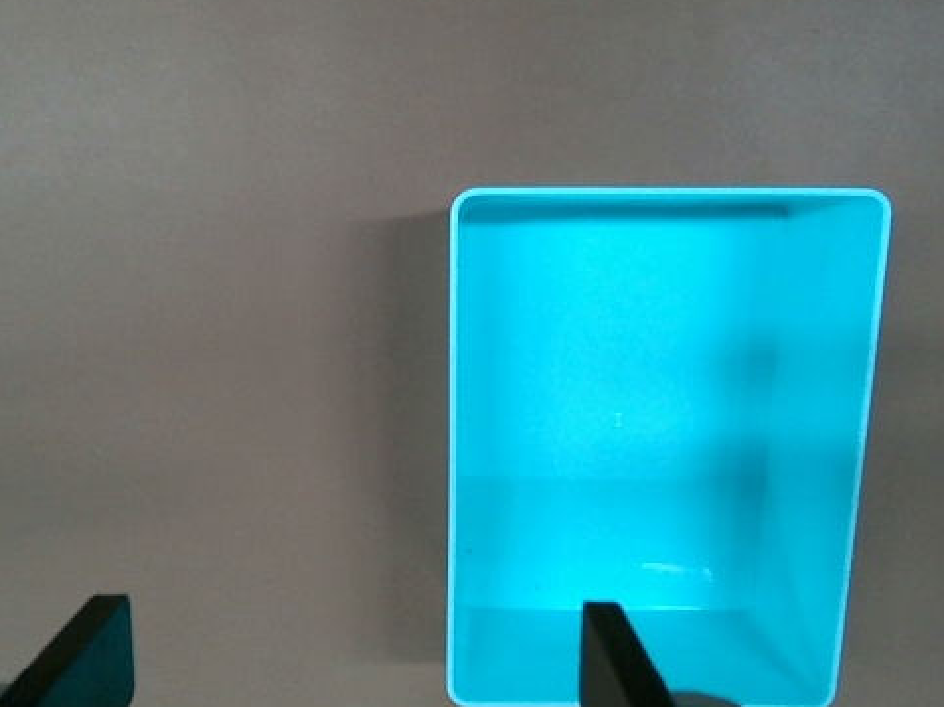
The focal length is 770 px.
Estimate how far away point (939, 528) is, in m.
0.55
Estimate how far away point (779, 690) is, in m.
0.48
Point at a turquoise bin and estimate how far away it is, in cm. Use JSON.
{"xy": [660, 362], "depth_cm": 53.1}
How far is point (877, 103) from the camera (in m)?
0.49
